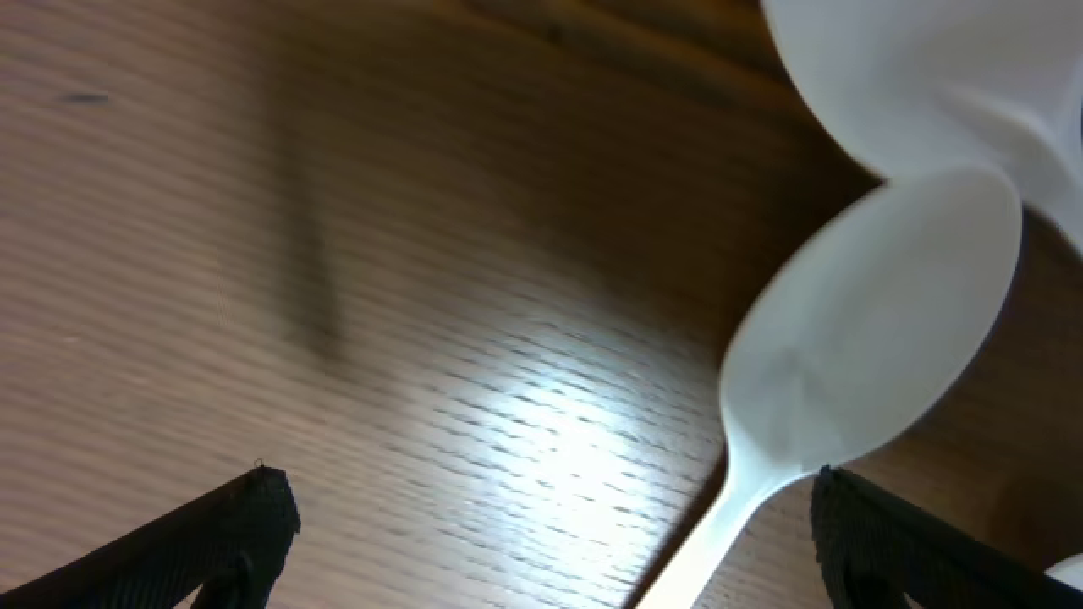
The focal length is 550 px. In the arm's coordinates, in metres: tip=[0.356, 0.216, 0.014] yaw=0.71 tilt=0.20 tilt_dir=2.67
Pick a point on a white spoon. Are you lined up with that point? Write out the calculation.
White spoon: at (867, 323)
Going straight down, the gripper lands at: (550, 433)
Gap right in the image ≈ 0.058 m
Gap up in the image ≈ 0.028 m
Image right, in the arm's axes = (cos(yaw), sin(yaw)) = (cos(0.71), sin(0.71)) = (0.758, 0.652)
Image up, in the arm's axes = (-sin(yaw), cos(yaw)) = (-0.652, 0.758)
Move = gap right · image right + gap up · image up = 0.058 · (0.758, 0.652) + 0.028 · (-0.652, 0.758) = (0.026, 0.059) m
Goal = tip + move = (0.356, 0.216) + (0.026, 0.059) = (0.382, 0.275) m
Length of the move = √(0.026² + 0.059²) = 0.064 m
Lined up (within 0.02 m)? 0.064 ≥ 0.02, so no
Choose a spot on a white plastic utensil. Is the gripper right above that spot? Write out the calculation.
White plastic utensil: at (938, 82)
Going straight down, the gripper lands at: (550, 433)
Gap right in the image ≈ 0.064 m
Gap up in the image ≈ 0.069 m
Image right, in the arm's axes = (cos(yaw), sin(yaw)) = (cos(0.71), sin(0.71)) = (0.758, 0.652)
Image up, in the arm's axes = (-sin(yaw), cos(yaw)) = (-0.652, 0.758)
Move = gap right · image right + gap up · image up = 0.064 · (0.758, 0.652) + 0.069 · (-0.652, 0.758) = (0.004, 0.094) m
Goal = tip + move = (0.356, 0.216) + (0.004, 0.094) = (0.360, 0.310) m
Length of the move = √(0.004² + 0.094²) = 0.094 m
Lined up (within 0.02 m)? 0.094 ≥ 0.02, so no
